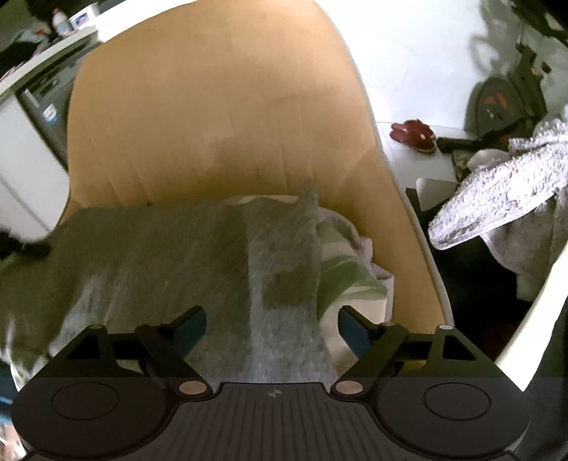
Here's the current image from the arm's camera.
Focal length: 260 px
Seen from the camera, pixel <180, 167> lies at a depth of 30.4 cm.
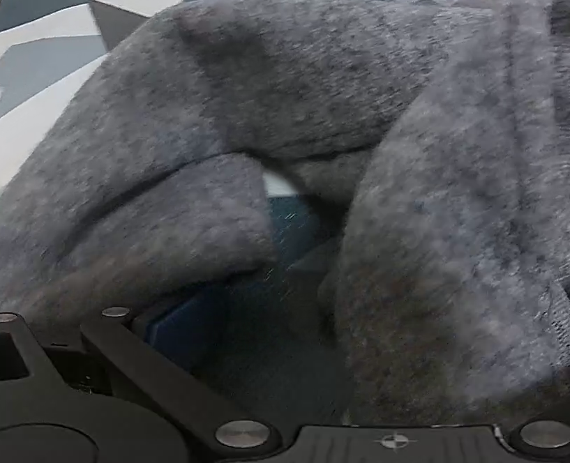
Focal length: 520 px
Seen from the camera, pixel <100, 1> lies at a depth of 35.1 cm.
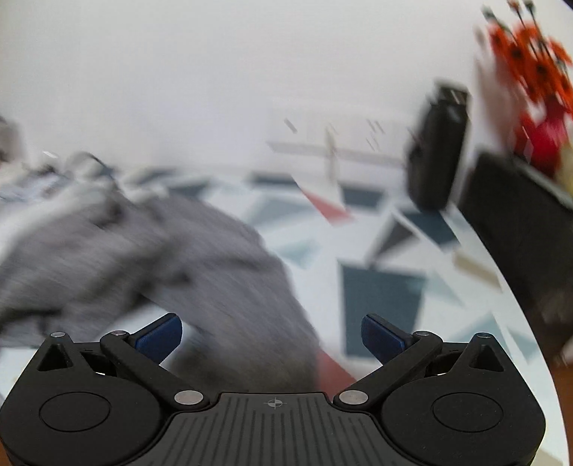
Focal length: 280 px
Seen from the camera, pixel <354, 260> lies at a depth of 35.3 cm.
